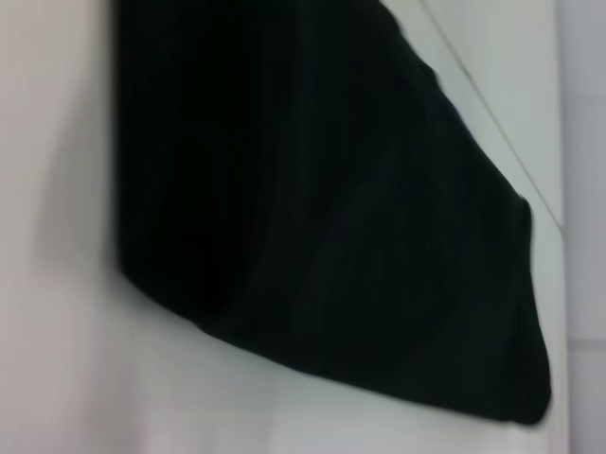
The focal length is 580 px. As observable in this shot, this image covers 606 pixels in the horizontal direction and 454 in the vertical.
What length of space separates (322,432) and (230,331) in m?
0.086

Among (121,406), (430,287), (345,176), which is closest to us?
(121,406)

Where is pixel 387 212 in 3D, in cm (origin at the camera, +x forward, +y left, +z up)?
(34.2, -5.4, 1.1)

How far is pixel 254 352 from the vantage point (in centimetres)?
23.2

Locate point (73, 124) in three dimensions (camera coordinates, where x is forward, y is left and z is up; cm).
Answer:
(17.0, 6.5, 3.1)

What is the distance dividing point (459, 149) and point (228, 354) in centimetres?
30.7

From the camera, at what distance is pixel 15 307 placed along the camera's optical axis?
15.2 centimetres

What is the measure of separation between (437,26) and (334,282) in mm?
272

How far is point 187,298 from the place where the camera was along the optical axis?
0.659 ft

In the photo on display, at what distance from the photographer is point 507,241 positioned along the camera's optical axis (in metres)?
0.535

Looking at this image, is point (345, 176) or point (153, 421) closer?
point (153, 421)

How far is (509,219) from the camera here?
545 millimetres

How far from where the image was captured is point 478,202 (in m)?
0.490

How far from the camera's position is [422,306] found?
37.3 centimetres

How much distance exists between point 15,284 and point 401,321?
241mm

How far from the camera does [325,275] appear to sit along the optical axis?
0.278m

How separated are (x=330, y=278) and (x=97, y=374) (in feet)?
0.447

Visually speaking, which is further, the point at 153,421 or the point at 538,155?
the point at 538,155

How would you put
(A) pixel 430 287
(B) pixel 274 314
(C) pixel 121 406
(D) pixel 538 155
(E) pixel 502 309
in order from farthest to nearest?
(D) pixel 538 155, (E) pixel 502 309, (A) pixel 430 287, (B) pixel 274 314, (C) pixel 121 406

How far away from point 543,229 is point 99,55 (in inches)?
26.90

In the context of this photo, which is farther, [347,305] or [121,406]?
[347,305]

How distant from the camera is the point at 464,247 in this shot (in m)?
0.448

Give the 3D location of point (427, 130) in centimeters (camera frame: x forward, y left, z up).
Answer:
(39.7, -9.0, 6.8)
